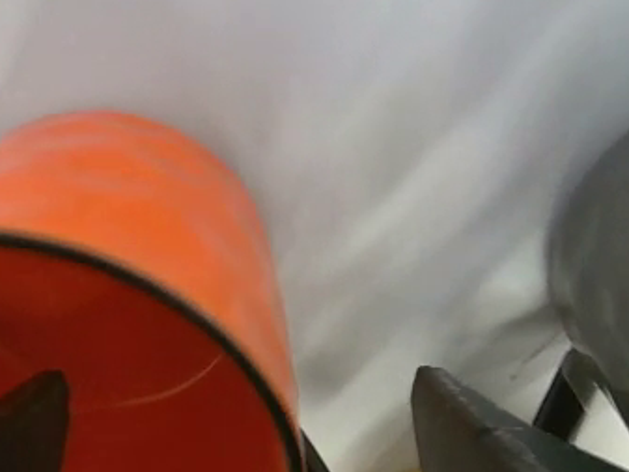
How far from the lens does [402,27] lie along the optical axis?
16.4 cm

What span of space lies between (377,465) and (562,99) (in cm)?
10.9

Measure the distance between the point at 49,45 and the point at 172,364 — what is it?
3.29 inches

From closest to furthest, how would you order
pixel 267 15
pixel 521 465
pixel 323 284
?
pixel 521 465 → pixel 267 15 → pixel 323 284

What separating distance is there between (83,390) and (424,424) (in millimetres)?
96

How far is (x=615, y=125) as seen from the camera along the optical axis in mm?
176

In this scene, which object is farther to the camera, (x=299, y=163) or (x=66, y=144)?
(x=299, y=163)

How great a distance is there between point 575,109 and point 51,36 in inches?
4.66

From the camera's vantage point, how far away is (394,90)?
0.169m

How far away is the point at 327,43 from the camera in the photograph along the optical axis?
16.4 cm

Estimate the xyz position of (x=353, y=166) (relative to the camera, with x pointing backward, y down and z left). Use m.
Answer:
(-0.174, -0.016, -0.009)

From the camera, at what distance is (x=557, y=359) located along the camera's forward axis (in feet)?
0.649

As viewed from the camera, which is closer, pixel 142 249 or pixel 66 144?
pixel 142 249

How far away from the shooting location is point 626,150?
6.77 inches

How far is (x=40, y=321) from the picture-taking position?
0.594 feet

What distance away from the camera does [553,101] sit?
0.566ft

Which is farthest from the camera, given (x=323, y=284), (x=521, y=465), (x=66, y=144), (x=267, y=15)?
(x=323, y=284)

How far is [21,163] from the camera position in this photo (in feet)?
0.403

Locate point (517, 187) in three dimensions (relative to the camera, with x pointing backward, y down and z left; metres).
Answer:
(-0.180, -0.011, -0.048)

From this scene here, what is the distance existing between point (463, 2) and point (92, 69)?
0.268 feet

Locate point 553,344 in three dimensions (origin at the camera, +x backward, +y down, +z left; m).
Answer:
(-0.196, 0.029, -0.063)

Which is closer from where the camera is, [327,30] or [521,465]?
[521,465]

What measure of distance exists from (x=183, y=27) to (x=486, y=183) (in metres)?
0.078
